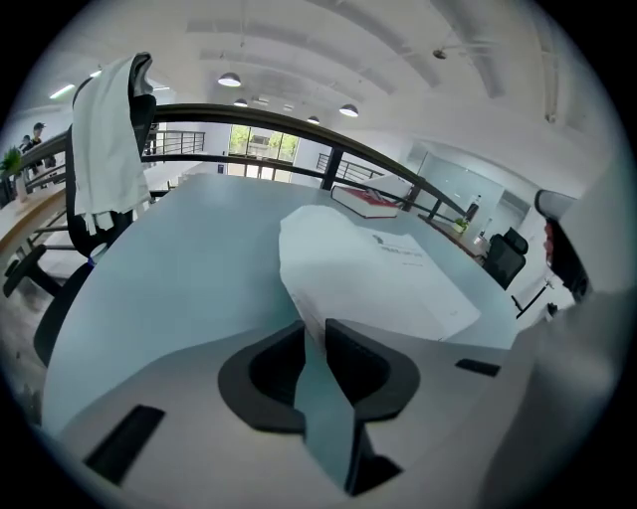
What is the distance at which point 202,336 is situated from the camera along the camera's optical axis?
0.316ft

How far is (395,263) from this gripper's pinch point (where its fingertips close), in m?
0.189

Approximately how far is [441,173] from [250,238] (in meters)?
5.571

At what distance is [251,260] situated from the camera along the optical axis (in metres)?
0.184

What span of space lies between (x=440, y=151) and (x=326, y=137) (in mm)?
5063

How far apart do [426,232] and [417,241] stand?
245 mm

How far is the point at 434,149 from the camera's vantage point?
10.778 feet

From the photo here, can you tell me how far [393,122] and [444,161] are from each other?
1913mm

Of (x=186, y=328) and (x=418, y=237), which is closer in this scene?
(x=186, y=328)

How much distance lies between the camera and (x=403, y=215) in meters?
0.735

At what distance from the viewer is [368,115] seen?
388.4 centimetres

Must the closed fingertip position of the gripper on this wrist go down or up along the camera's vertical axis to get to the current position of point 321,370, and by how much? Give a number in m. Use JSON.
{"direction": "down", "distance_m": 0.049}

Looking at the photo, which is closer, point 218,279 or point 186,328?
point 186,328

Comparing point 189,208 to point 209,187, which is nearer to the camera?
point 189,208

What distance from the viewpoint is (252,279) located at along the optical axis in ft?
0.528

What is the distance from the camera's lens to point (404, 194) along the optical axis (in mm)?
3175

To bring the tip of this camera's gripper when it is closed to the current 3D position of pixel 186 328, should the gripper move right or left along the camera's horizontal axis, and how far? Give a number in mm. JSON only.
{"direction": "left", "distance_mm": 119}

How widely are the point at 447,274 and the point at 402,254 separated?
7.12 inches

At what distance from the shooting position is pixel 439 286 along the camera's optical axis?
8.81 inches

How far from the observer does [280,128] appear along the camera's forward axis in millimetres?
539

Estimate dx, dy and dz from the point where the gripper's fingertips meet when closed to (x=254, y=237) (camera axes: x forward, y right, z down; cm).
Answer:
(11.6, -10.7, -7.4)

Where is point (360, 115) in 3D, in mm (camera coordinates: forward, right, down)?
(4137, 1563, -4793)

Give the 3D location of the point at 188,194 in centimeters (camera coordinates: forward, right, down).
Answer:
(28.5, -31.1, -13.6)

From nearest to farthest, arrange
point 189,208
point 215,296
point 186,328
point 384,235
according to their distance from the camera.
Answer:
point 186,328 → point 215,296 → point 189,208 → point 384,235

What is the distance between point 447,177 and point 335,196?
5.169m

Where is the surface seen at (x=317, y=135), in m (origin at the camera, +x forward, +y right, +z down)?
(0.602, 0.001, -0.539)

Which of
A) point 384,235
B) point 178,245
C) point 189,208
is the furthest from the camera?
point 384,235
